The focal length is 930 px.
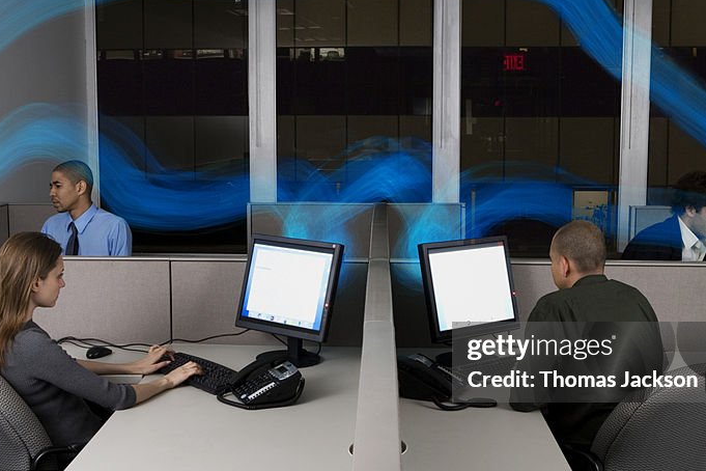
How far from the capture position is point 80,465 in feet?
6.36

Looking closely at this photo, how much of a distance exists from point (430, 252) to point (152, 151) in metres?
4.49

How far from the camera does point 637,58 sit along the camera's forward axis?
6624 millimetres

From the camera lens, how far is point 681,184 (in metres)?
6.22

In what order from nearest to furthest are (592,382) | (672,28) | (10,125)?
1. (592,382)
2. (10,125)
3. (672,28)

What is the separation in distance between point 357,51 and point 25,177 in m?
2.54

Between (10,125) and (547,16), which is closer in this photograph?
(10,125)

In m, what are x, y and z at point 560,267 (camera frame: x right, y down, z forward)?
(0.57, 0.09, 2.54)

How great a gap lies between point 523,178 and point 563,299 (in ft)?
14.5

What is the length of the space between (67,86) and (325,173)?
75.1 inches

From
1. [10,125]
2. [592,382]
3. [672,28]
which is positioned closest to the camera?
[592,382]

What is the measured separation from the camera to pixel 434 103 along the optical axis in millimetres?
6720

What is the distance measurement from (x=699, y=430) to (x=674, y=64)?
196 inches

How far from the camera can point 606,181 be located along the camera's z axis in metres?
6.72

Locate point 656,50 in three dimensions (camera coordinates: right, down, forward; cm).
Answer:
(216, -132, 661)

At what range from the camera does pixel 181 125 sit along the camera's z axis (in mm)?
6814

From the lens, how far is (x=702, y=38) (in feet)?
21.6

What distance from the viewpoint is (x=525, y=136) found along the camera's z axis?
22.0ft

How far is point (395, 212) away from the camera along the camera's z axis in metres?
5.10

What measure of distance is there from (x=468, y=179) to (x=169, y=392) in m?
4.53

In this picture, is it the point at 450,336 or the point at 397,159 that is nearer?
the point at 450,336

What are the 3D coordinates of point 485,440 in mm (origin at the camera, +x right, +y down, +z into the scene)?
(311, 480, 2165)

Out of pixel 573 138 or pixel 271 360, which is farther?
pixel 573 138
